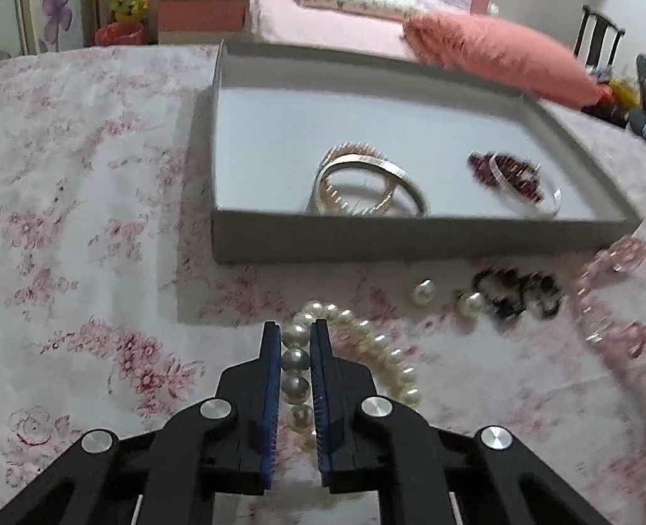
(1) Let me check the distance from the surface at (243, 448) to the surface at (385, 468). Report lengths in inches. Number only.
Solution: 1.1
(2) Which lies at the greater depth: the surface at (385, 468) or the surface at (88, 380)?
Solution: surface at (88, 380)
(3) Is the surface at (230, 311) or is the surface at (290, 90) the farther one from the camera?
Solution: surface at (290, 90)
